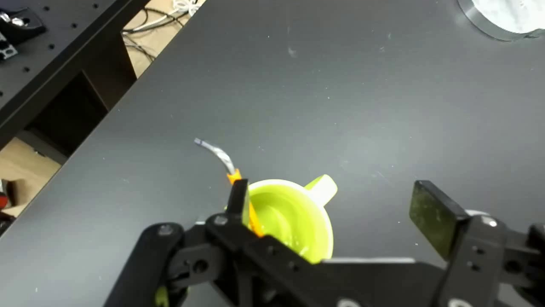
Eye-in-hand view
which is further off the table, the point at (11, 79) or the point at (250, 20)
the point at (11, 79)
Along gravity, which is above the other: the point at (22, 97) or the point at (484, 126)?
the point at (22, 97)
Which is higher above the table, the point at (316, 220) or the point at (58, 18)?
the point at (316, 220)
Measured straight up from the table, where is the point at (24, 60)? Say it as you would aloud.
three centimetres
